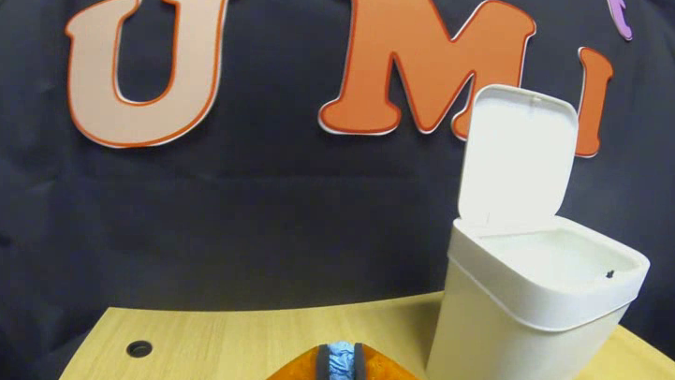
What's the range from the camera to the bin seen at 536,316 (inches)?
6.9
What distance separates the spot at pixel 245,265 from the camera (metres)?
0.515
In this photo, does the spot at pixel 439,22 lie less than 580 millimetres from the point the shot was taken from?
yes
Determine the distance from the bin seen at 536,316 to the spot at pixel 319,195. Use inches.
14.4
